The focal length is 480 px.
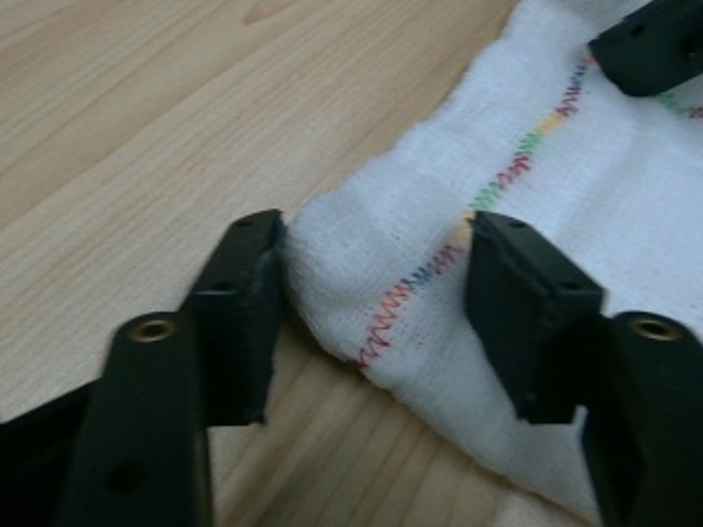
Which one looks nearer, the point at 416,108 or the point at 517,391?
the point at 517,391

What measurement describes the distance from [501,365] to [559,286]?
0.064 feet

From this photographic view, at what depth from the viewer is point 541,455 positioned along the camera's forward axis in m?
0.08

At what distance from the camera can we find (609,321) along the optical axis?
0.07 m

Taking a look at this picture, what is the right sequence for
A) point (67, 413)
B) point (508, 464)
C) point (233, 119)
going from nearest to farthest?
point (67, 413), point (508, 464), point (233, 119)

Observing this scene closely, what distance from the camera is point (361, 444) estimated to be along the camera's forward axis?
0.322 feet

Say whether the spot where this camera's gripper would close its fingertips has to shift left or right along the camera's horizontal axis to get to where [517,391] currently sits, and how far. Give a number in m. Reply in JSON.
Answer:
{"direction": "right", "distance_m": 0.023}

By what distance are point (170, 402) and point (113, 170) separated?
3.29 inches

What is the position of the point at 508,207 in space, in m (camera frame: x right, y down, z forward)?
(0.034, -0.012, 0.104)

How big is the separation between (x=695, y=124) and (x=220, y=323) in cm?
12.9

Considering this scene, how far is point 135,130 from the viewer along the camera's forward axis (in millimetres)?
124

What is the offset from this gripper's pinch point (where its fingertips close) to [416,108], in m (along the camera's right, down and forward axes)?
(0.015, -0.039, 0.027)

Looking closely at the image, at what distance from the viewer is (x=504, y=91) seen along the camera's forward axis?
12.0 centimetres

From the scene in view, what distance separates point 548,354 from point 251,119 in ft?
0.32

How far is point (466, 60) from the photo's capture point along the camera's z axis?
144mm

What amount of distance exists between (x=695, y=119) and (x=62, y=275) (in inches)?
6.37

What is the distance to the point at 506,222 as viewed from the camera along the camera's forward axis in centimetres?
8.9

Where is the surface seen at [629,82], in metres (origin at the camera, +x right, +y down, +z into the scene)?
(0.071, -0.047, 0.123)

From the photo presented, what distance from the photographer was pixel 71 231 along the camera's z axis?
0.11m

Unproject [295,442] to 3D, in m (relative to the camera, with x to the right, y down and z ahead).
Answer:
(-0.011, 0.037, 0.097)

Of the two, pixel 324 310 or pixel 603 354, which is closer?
pixel 603 354

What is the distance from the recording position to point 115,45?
0.14m

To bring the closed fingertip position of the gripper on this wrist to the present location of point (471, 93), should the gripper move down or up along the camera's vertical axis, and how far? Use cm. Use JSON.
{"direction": "up", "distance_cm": 3.8}

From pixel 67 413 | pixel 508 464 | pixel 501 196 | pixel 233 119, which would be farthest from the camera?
pixel 233 119

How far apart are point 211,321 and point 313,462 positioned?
43 millimetres

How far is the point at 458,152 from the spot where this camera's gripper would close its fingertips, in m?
0.03

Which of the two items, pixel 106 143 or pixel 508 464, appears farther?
pixel 106 143
